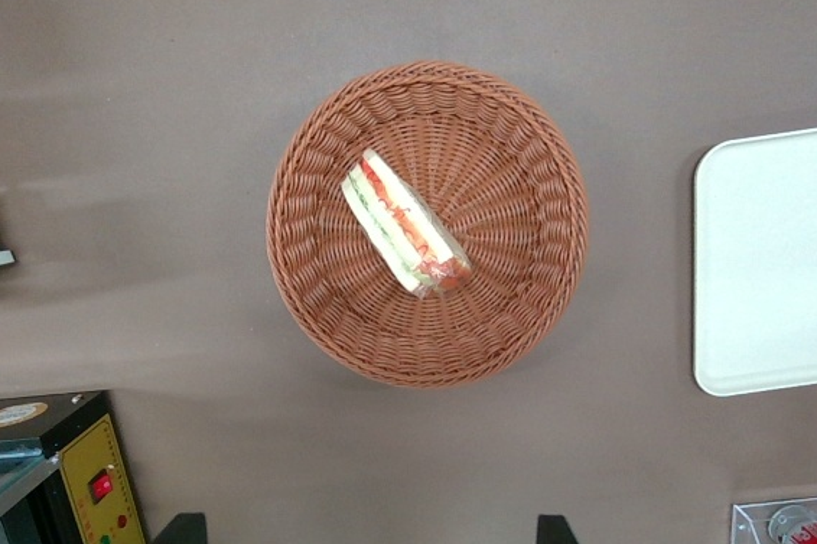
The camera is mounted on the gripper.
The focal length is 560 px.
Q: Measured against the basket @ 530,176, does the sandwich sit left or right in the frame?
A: left
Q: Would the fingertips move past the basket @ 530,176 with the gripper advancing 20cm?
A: no
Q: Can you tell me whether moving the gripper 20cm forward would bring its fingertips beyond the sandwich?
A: no
